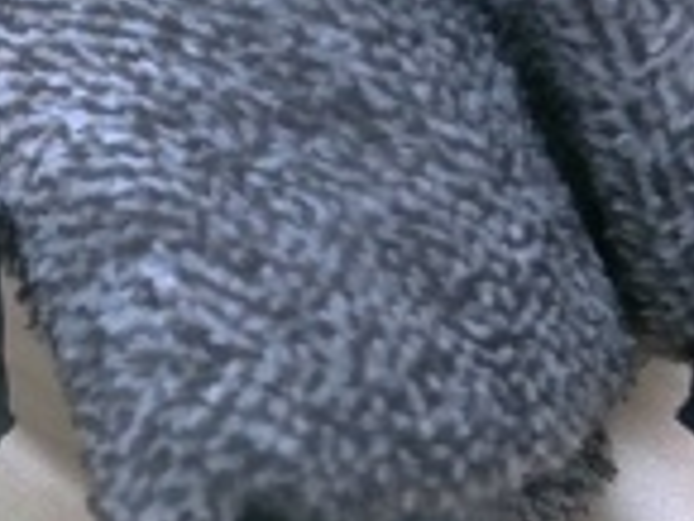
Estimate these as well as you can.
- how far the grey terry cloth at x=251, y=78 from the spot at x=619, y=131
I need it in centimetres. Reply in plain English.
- roughly 2.9 cm
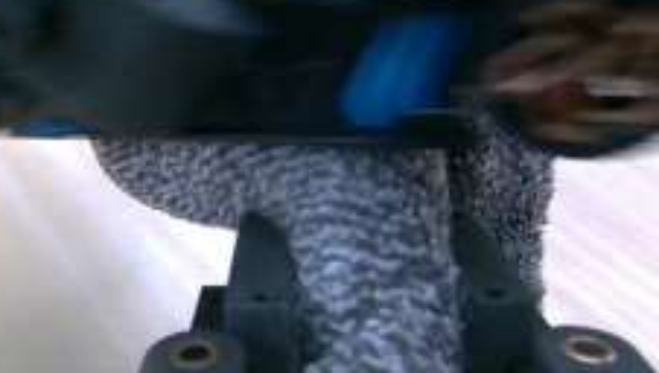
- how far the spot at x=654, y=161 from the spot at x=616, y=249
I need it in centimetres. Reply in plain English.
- roughly 3.9 cm
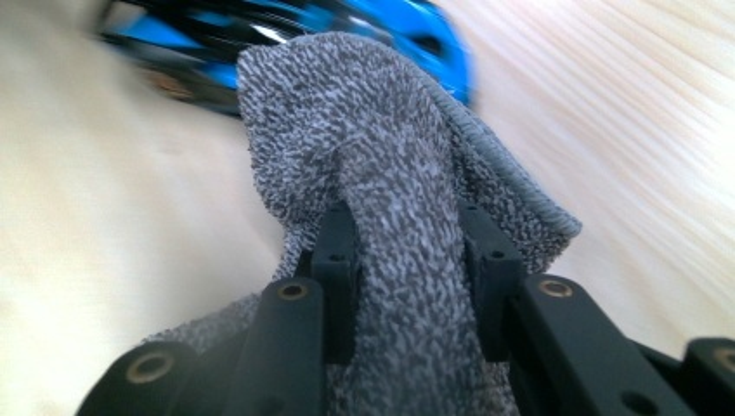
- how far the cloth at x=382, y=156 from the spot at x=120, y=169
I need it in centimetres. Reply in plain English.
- roughly 12.8 cm
